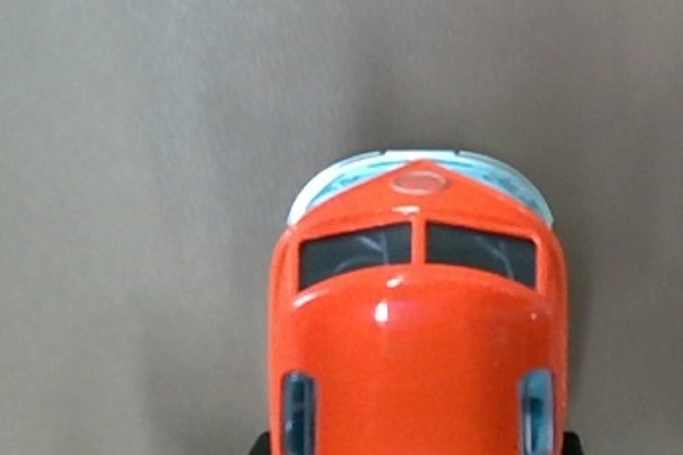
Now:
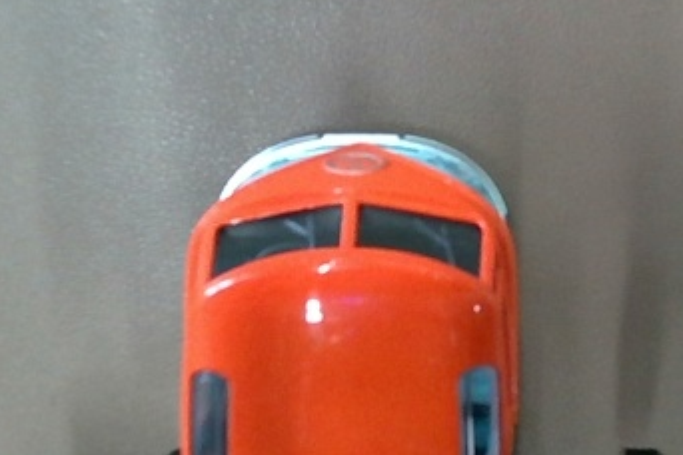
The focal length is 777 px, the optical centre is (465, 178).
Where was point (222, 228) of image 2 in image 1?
moved
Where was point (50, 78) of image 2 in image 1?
[238, 404]
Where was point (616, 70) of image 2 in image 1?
out of view
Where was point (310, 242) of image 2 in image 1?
moved
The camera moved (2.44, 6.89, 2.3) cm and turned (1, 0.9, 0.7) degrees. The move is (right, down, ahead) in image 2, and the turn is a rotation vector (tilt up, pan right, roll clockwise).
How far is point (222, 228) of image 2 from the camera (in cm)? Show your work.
Same point in image 1: it moved, so can't triangulate
Estimated depth ≈ 11.0 cm
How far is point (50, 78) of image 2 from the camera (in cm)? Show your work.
Same point in image 1: (238, 404)
Lens distortion: small
With the camera's turn undone = (238, 404) rotated by (-1, -0.9, -0.7) degrees = (226, 423)
Disparity in y = 423 - 78 = 345 px
Pixels from centre = 423 - 178 = 245 px
Depth = (focal length · move down - pixels from centre · move ahead) / disparity = (777 · 6.89 - 245 · 2.3) / 345 = (5353.53 - 563.5) / 345 = 4790.03 / 345 = 13.9 cm
